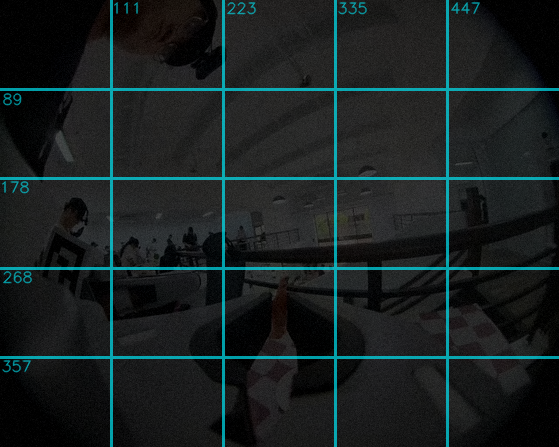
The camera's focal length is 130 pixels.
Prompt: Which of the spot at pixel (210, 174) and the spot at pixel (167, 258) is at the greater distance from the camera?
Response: Probably the spot at pixel (210, 174).

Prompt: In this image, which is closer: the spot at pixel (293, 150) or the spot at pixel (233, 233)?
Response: Pretty sure it's the spot at pixel (293, 150).

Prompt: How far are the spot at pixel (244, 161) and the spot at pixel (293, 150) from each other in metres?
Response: Approximately 1.72 m.

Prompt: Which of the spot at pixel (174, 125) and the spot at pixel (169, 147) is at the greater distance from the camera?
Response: That would be the spot at pixel (169, 147).

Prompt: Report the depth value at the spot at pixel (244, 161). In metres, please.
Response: Depth: 4.19 m.

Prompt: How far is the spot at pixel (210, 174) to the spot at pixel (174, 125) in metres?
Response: It comes to 2.30 m.

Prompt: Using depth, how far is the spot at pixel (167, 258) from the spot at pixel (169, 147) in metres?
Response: About 2.74 m.

